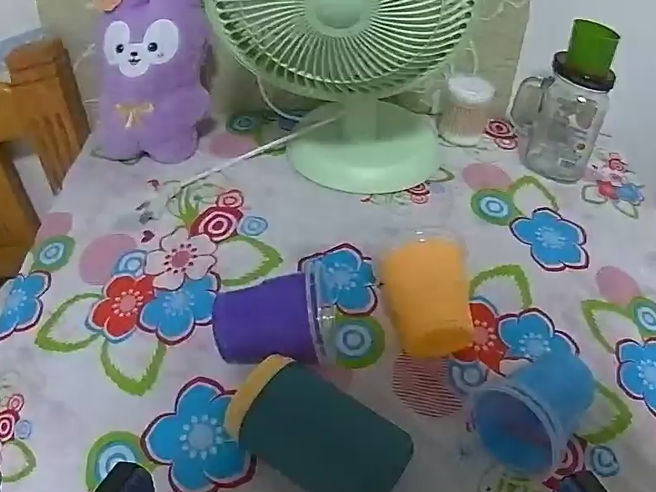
<question>Quick check: width of the orange cup at (426, 289)? In mm, please. Digits only.</question>
<answer>63</answer>
<question>What's the 3D distance the purple cup at (282, 316) to the orange cup at (426, 289)? In mm, please. Digits only.</question>
<answer>105</answer>
<question>Please tell me how long the orange cup at (426, 289) is. In mm, please. Digits only.</question>
<answer>95</answer>
